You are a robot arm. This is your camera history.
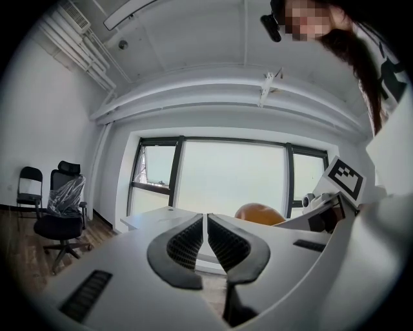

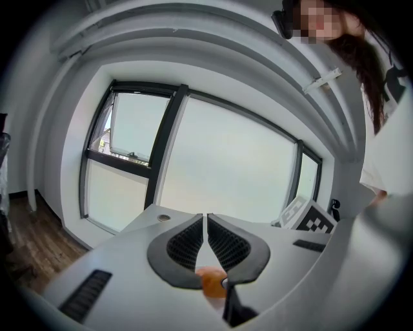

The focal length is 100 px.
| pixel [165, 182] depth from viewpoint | 86 cm |
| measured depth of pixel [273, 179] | 106 cm |
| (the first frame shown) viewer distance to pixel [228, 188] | 132 cm |
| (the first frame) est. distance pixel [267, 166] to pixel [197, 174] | 103 cm |
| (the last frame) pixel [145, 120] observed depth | 90 cm |
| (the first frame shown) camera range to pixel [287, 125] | 100 cm |
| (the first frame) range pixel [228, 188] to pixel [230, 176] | 17 cm |
